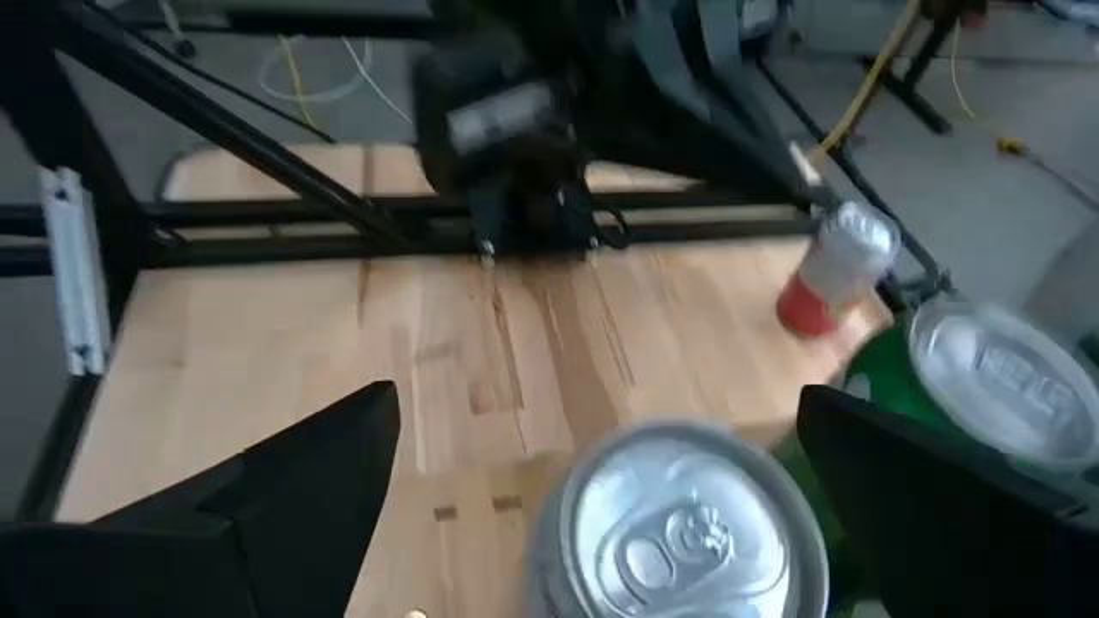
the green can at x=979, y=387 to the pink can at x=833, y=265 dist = 14.3 inches.
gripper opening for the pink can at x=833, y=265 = 2.3 inches.
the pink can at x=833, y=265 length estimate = 5.2 inches.
